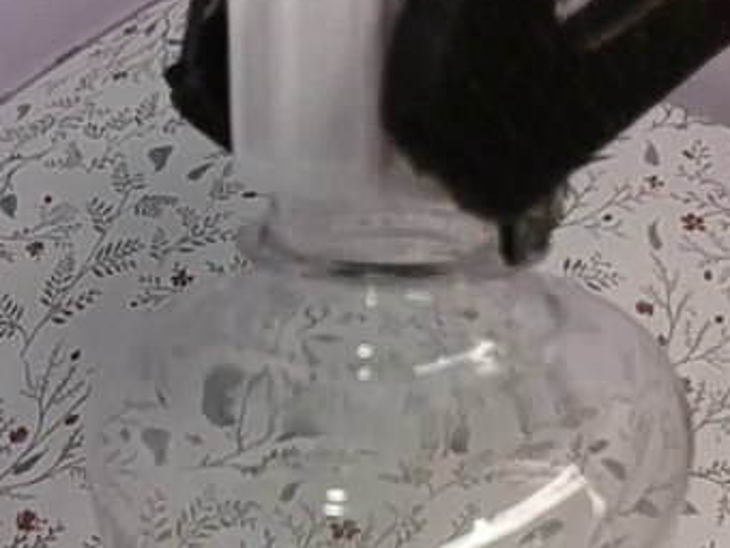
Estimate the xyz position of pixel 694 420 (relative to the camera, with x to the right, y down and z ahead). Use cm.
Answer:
(17.8, 7.5, 36.2)

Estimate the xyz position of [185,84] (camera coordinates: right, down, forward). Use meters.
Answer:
(-0.019, -0.021, 0.076)

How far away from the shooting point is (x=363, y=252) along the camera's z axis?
0.209 ft

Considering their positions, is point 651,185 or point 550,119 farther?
point 651,185

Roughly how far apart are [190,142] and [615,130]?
509mm

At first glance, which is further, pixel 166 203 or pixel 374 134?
pixel 166 203

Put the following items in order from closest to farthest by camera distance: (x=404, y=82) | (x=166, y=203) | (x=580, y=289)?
(x=404, y=82) → (x=580, y=289) → (x=166, y=203)

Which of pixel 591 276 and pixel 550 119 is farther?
pixel 591 276

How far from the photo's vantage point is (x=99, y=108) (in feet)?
1.888

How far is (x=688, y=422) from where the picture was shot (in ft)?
1.184

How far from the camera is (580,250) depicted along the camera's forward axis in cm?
45.2

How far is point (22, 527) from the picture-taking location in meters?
0.319

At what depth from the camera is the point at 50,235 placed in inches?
18.42

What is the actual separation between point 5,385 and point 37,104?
1.020ft

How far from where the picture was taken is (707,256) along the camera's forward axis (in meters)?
0.450

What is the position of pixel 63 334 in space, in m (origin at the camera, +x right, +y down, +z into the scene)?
(-0.178, 0.034, 0.406)

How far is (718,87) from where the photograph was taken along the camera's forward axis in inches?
23.19

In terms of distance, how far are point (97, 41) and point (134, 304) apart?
14.56 inches

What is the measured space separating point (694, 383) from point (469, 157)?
37.7 centimetres

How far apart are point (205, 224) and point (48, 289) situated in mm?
110

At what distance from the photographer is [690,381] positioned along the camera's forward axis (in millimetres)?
380

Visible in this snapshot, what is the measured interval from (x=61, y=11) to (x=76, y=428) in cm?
47.5

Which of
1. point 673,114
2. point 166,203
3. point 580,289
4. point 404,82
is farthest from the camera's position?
point 673,114
